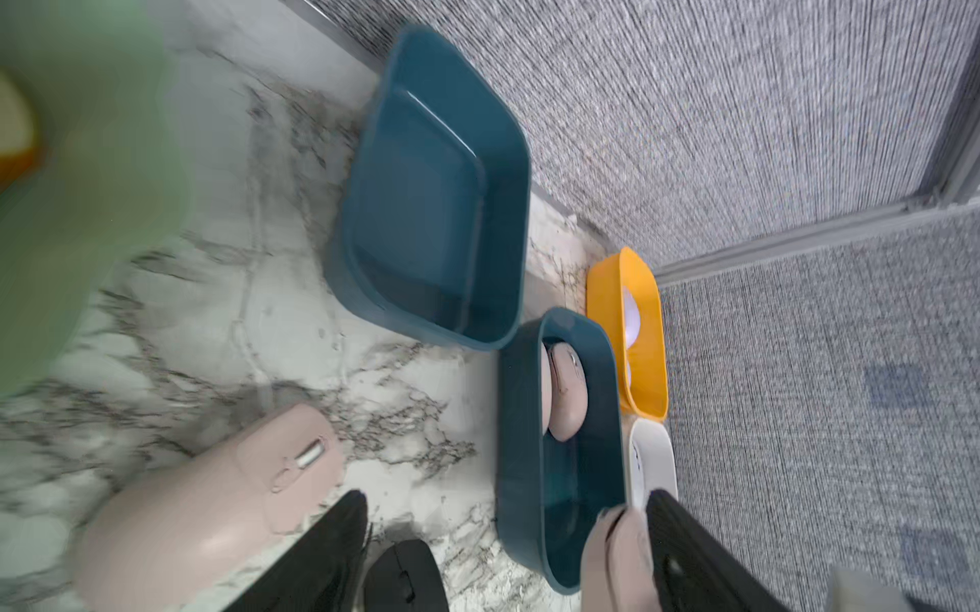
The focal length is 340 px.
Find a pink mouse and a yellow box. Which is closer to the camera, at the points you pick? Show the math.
Pink mouse: at (181, 528), depth ≈ 15.5 cm
Yellow box: at (620, 271), depth ≈ 48.8 cm
Depths: 15.5 < 48.8
Answer: pink mouse
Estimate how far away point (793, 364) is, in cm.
65.4
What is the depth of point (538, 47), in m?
0.343
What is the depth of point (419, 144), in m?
0.332
